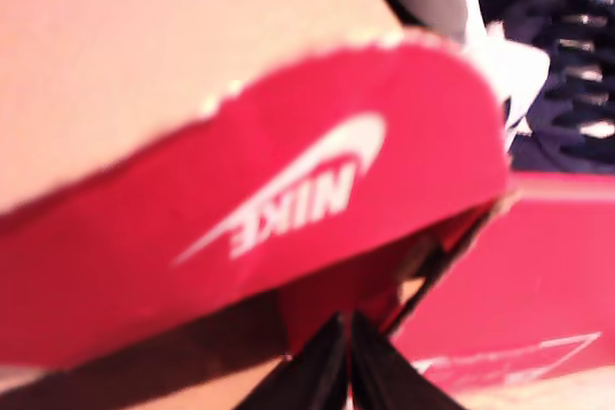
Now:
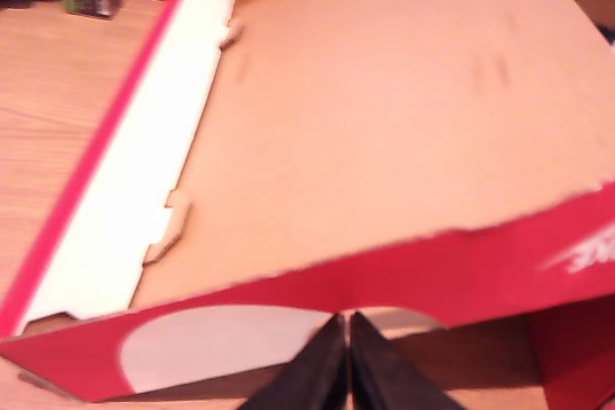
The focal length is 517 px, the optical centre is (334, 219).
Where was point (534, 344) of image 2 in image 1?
[282, 307]
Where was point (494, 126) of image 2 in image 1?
[168, 28]
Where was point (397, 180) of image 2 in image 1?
[19, 119]
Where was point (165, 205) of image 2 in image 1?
out of view
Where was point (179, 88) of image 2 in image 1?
out of view
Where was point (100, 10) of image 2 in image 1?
out of view
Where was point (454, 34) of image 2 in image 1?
out of view
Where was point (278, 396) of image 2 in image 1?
on the gripper
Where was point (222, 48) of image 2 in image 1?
out of view
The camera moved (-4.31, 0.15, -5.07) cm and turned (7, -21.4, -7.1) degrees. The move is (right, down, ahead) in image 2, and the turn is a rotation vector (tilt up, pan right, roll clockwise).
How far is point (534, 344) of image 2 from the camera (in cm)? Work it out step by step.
In image 1: (282, 307)
Lens distortion: small
With the camera's turn undone = (282, 307) rotated by (-7, 21.4, 7.1) degrees = (464, 383)
Disparity in x = 464 - 534 = -70 px
Pixels from centre = 464 - 334 = 130 px
Depth = (focal length · move right - pixels from centre · move ahead) / disparity = (517 · (-4.31) - 130 · (-5.07)) / (-70) = (-2228.27 - (-659.1)) / (-70) = -1569.17 / (-70) = 22.4 cm
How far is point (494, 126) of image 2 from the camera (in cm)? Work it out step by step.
In image 1: (168, 28)
Lens distortion: small
With the camera's turn undone = (168, 28) rotated by (-7, 21.4, 7.1) degrees = (388, 97)
Disparity in x = 388 - 494 = -106 px
Pixels from centre = 388 - 334 = 54 px
Depth = (focal length · move right - pixels from centre · move ahead) / disparity = (517 · (-4.31) - 54 · (-5.07)) / (-106) = (-2228.27 - (-273.78)) / (-106) = -1954.49 / (-106) = 18.4 cm
